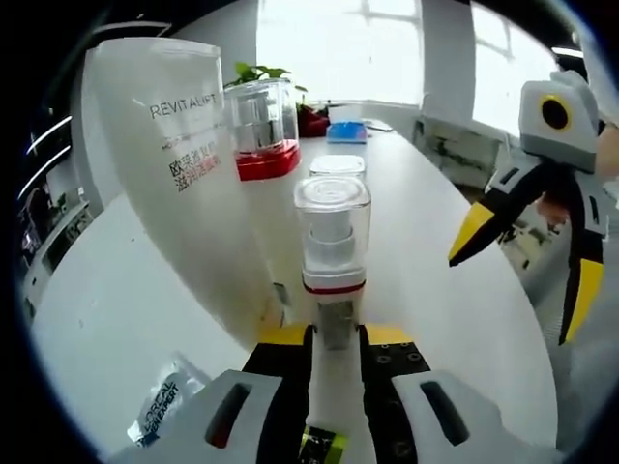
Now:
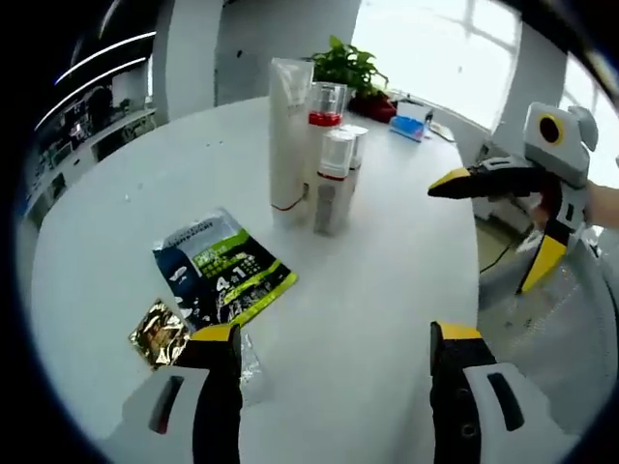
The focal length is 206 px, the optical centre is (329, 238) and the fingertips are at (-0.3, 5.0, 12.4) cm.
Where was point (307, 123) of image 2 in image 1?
[238, 182]
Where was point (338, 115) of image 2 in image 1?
[292, 145]
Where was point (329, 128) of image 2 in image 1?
[288, 178]
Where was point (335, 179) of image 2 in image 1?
[348, 290]
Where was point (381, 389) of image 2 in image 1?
out of view
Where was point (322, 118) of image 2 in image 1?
[265, 161]
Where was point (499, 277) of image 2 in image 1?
[534, 280]
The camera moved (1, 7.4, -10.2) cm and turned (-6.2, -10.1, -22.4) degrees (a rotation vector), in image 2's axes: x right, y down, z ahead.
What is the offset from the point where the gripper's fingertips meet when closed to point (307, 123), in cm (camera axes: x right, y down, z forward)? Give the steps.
In image 1: (238, 182)
Lens distortion: too large to triangulate
Depth by eye ~ 18.0 cm
Right of the camera ~ -2.2 cm
Down from the camera ~ -11.4 cm
From the fingertips = (right, down, depth) - fingertips = (-2.2, -11.4, 18.0) - (-0.3, 5.0, 12.4) = (-1.9, -16.4, 5.6) cm
Between the fingers? no
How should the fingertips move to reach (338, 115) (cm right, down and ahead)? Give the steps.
In image 1: (292, 145)
Lens distortion: large, but it mostly cancels out here
Corrected for the turn = (292, 145) rotated by (6.2, 10.1, 22.4) degrees = (371, 117)
Parallax in x = 371 - 338 = 33 px
Pixels from centre = 371 - 329 = 42 px
Depth = (focal length * move right - pixels from centre * move ahead) / parallax = (206 * 1 - 42 * (-10.2)) / 33 = (206 - (-428.4)) / 33 = 634.4 / 33 = 19.2 cm
Right of the camera ~ 0.9 cm
Down from the camera ~ -13.2 cm
From the fingertips = (right, down, depth) - fingertips = (0.9, -13.2, 19.2) - (-0.3, 5.0, 12.4) = (1.2, -18.2, 6.8) cm
Between the fingers? no
